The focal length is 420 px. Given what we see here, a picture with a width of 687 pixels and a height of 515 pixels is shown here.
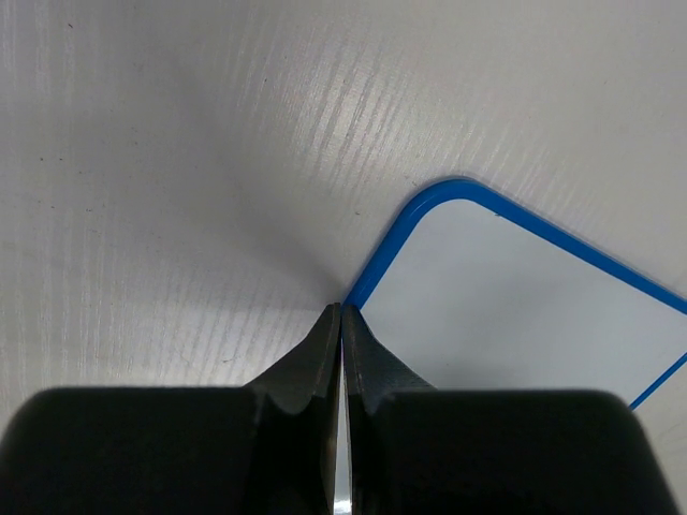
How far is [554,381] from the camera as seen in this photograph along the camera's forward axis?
0.697 ft

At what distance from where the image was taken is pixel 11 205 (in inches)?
4.33

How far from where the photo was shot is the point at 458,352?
18.3cm

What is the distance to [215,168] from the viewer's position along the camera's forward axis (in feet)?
0.387

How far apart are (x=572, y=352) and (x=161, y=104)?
20.3 centimetres

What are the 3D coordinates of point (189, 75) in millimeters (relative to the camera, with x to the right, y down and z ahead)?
(-39, -47, 105)

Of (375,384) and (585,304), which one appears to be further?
(585,304)

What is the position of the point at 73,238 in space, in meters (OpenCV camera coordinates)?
(-0.077, -0.007, 0.118)

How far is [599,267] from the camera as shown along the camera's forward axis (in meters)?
0.177

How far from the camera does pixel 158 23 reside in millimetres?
98

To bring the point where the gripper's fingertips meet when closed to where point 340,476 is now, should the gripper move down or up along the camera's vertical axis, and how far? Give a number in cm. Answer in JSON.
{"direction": "down", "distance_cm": 3.1}

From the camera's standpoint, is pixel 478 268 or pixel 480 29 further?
pixel 478 268

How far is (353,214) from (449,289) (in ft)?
0.172

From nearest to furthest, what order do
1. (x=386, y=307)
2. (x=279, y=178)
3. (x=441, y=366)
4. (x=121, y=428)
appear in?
(x=121, y=428), (x=279, y=178), (x=386, y=307), (x=441, y=366)

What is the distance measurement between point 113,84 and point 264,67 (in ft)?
0.121

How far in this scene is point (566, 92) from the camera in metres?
0.133

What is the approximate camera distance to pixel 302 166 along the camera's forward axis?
12.4 centimetres

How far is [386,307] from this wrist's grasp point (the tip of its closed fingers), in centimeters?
2.0

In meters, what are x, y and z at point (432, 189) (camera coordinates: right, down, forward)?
(0.028, -0.025, 0.138)

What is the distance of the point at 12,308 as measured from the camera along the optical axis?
0.124 m

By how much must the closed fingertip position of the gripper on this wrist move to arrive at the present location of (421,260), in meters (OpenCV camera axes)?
(0.029, -0.019, 0.002)

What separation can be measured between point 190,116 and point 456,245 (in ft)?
0.317

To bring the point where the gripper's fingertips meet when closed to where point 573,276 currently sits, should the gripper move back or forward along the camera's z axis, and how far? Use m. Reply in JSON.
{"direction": "forward", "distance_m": 0.027}

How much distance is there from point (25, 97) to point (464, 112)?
0.116 meters

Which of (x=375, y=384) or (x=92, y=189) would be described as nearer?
(x=375, y=384)

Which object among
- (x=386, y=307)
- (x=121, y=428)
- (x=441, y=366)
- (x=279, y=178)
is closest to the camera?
(x=121, y=428)
